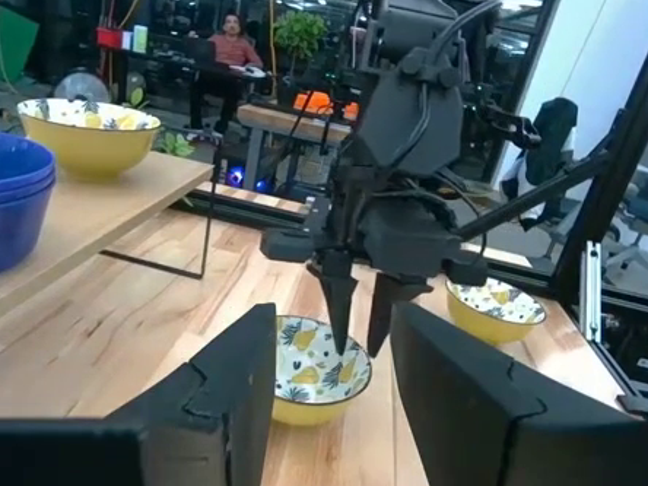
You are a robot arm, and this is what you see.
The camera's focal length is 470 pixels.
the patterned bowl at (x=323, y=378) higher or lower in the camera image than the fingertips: Lower
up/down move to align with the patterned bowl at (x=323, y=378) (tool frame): Down 0.22 m
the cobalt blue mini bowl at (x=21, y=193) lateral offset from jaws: Left 0.16 m
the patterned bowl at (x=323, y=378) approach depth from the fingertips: 0.28 m
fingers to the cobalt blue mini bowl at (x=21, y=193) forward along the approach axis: 0.15 m
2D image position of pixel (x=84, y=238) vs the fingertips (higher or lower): Higher
